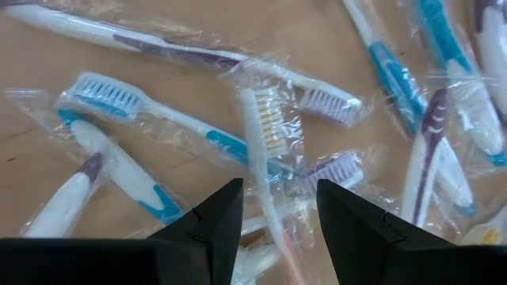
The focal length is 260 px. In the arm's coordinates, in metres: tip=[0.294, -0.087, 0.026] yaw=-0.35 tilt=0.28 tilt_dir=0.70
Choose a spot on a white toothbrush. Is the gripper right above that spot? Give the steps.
White toothbrush: at (265, 158)
Where the gripper would land: (275, 184)
Gap right in the image ≈ -0.006 m
Gap up in the image ≈ 0.013 m
Image right, in the arm's axes = (cos(yaw), sin(yaw)) = (cos(-0.35), sin(-0.35)) = (0.939, -0.343)
Image up, in the arm's axes = (-sin(yaw), cos(yaw)) = (0.343, 0.939)
Move = gap right × image right + gap up × image up = -0.006 × (0.939, -0.343) + 0.013 × (0.343, 0.939) = (-0.001, 0.014) m
Target = tip + move = (0.294, -0.087) + (-0.001, 0.014) = (0.293, -0.073) m
Length of the move = √((-0.001)² + 0.014²) = 0.014 m
Lined up (within 0.02 m)? 0.014 < 0.02, so yes
